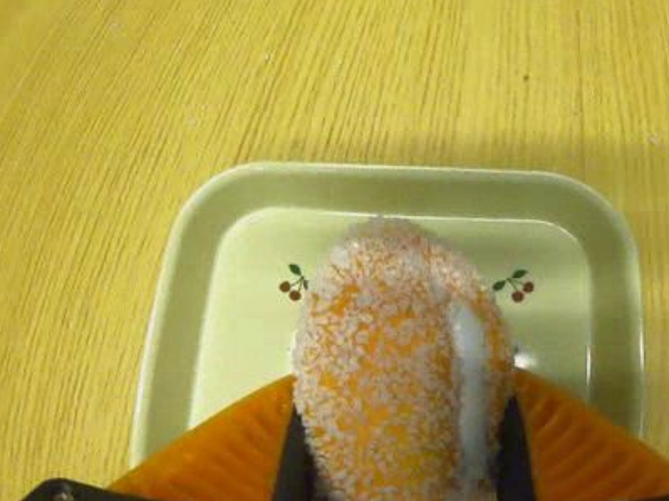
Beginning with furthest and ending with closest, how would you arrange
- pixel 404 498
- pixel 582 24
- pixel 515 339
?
1. pixel 582 24
2. pixel 515 339
3. pixel 404 498

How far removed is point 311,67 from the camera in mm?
203

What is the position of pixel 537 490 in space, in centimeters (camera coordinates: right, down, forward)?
(3.6, 5.5, 9.0)

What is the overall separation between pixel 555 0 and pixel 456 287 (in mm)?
160

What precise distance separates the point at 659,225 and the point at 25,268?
24.1cm

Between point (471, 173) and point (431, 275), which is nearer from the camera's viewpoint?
point (431, 275)

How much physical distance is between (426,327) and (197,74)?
6.39 inches

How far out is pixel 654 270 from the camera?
0.499 ft

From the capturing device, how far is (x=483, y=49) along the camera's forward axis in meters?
0.19

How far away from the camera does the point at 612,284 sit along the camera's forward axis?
14.5 centimetres

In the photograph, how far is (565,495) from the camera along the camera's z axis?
0.282 feet

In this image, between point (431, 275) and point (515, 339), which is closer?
point (431, 275)

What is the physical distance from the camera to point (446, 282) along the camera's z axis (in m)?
0.12

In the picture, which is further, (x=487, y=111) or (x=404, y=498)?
(x=487, y=111)

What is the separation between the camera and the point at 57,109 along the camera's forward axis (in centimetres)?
22.3

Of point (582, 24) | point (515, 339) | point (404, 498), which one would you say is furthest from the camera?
point (582, 24)

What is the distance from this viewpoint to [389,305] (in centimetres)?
11.8

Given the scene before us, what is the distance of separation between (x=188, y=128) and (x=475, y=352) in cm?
14.9

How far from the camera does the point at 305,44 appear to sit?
0.680ft

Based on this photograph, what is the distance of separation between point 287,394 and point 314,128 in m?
0.11

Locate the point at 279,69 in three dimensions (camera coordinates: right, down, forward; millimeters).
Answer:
(-24, -82, 205)

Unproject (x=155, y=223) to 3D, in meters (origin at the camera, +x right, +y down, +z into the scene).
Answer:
(-0.067, -0.009, 0.194)

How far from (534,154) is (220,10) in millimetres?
160
